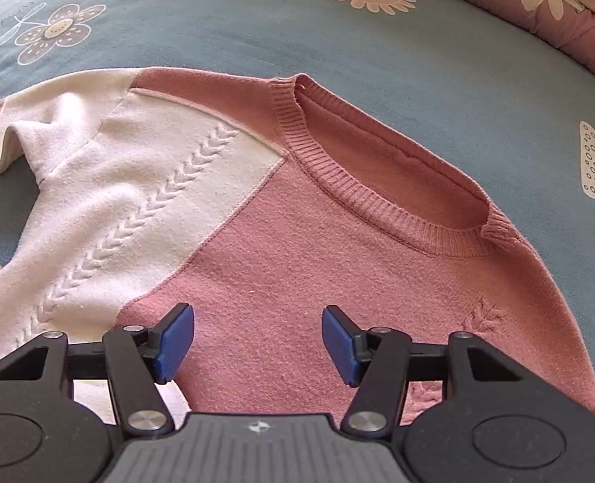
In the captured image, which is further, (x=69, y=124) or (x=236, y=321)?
(x=69, y=124)

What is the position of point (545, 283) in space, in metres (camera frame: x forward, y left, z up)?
(0.227, -0.182, -0.032)

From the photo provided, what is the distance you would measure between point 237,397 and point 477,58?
1.506ft

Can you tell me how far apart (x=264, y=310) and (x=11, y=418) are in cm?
19.0

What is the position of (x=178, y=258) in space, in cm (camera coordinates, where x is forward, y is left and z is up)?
(24.9, 8.2, -1.2)

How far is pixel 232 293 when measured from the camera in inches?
9.40

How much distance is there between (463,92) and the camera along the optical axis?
0.354 meters

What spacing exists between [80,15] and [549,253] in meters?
0.675

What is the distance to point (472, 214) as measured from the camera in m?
0.261

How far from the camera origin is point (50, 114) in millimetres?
305

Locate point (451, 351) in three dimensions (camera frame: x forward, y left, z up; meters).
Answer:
(0.084, -0.038, -0.027)

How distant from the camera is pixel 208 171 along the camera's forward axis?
285 mm

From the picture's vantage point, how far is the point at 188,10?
1.367ft

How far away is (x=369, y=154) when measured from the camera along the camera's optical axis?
295 mm

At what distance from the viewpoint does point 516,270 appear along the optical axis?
0.239 metres

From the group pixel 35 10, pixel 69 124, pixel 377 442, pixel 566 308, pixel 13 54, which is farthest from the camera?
pixel 35 10

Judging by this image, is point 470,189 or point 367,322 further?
point 470,189

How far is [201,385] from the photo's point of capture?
0.678 ft

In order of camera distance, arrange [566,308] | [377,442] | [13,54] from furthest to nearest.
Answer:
1. [13,54]
2. [566,308]
3. [377,442]

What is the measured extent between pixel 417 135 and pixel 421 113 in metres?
0.033

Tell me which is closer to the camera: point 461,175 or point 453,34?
point 461,175

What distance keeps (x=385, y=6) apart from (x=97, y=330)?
522 millimetres

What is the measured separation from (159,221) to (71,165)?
0.107 meters
